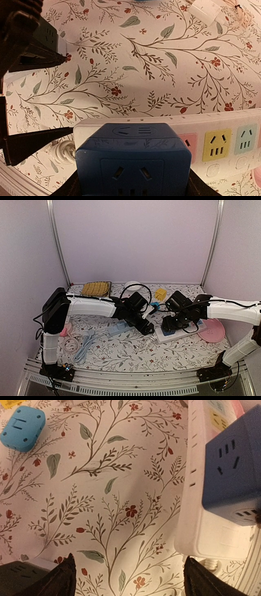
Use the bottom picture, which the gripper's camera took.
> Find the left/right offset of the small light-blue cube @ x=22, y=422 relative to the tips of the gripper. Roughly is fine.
Left by 15 centimeters.
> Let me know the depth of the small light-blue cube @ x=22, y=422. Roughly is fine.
13 centimeters.
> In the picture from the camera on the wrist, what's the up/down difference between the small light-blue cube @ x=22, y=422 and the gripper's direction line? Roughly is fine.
Up by 12 centimeters.
